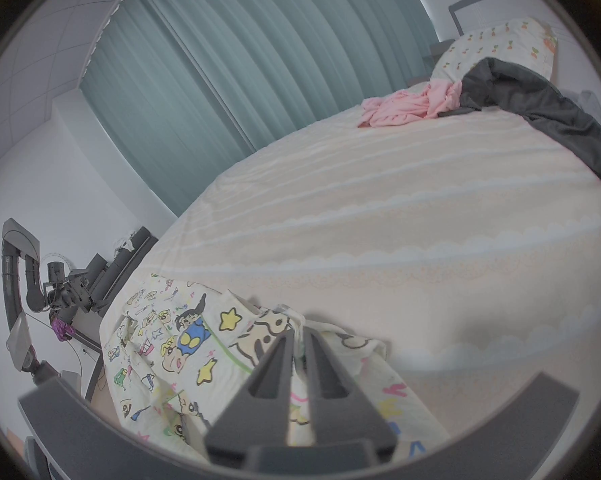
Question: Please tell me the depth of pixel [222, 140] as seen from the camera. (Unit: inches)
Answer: approximately 54.0 in

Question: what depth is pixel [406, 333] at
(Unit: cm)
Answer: approximately 9.2 cm

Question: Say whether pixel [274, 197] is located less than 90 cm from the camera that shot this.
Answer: yes

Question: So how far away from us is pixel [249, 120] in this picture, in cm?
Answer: approximately 123.2 cm

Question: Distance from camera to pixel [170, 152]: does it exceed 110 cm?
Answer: yes

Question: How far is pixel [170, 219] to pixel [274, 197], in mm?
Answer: approximately 2473 mm

